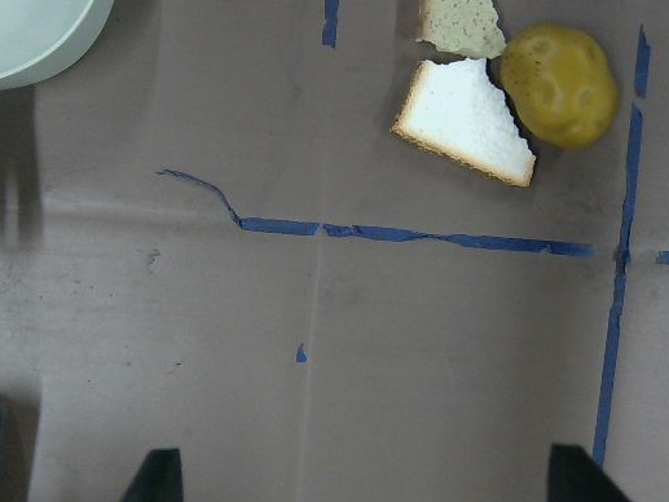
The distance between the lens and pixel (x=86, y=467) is 0.453 m.
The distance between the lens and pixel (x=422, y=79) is 0.432 m.
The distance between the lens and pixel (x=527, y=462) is 0.476 m.
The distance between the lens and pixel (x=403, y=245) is 0.456 m.
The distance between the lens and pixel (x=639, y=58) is 0.457 m.
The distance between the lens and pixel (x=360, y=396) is 0.462 m.
